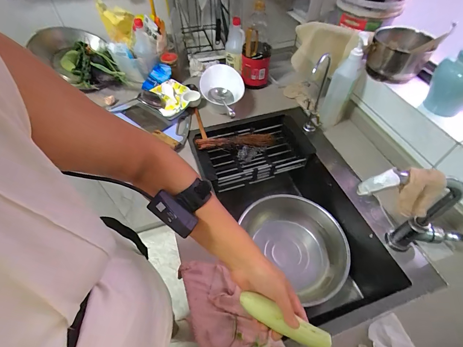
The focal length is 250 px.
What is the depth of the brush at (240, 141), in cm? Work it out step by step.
Edge pixels: (195, 143), (275, 140)
True size parallel to the image plane ≈ 27.5 cm
Size in pixels = √((275 - 195)² + (143 - 140)²) = 80 px
Distance = focal length · true size / size in pixels = 250 · 27.5 / 80 = 85.9 cm
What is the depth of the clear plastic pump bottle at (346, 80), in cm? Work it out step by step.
Edge pixels: (363, 32), (323, 129)
True size parallel to the image plane ≈ 33.2 cm
Size in pixels = √((363 - 323)² + (129 - 32)²) = 105 px
Distance = focal length · true size / size in pixels = 250 · 33.2 / 105 = 79.0 cm
